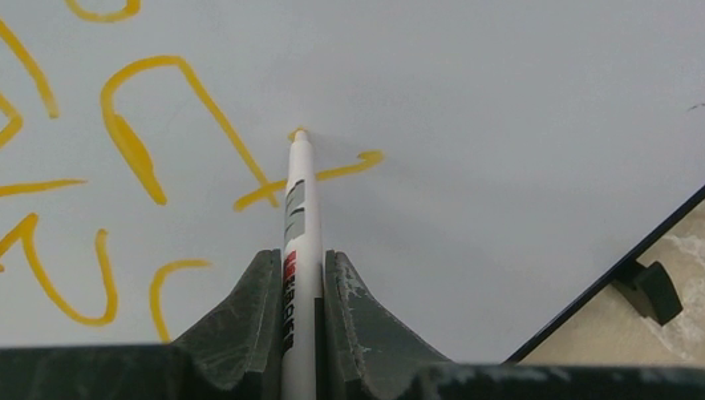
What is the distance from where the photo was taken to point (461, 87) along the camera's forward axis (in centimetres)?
20.8

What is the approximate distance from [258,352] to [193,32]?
0.125 m

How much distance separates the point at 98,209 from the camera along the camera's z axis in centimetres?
18.7

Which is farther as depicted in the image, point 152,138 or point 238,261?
point 238,261

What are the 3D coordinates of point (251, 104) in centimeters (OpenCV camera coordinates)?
(-3.4, -3.2, 18.9)

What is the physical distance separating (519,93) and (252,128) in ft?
0.325

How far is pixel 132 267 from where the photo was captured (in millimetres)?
198

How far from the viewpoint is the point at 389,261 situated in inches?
8.97

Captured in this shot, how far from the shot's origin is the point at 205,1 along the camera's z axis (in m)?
0.172

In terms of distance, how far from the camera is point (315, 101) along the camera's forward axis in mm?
195

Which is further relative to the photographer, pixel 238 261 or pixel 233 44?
pixel 238 261

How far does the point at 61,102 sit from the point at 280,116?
0.069 metres

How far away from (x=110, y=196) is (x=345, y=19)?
9.7cm

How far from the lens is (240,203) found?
0.201m

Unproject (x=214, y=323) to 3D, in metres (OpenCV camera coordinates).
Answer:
(-0.022, 0.020, 0.092)

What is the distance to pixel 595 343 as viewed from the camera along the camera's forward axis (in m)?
0.289

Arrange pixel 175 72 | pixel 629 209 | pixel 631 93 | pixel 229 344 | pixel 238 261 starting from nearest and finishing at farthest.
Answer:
pixel 229 344 < pixel 175 72 < pixel 238 261 < pixel 631 93 < pixel 629 209

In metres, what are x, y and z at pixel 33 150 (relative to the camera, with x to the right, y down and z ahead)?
(-0.100, -0.015, 0.173)

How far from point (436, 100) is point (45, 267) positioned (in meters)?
0.146

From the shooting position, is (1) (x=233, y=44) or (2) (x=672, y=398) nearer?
(2) (x=672, y=398)

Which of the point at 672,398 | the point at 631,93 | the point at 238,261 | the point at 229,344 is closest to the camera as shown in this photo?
the point at 672,398

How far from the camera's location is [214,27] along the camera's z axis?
0.578 feet

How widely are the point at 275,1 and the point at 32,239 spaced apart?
0.365 feet
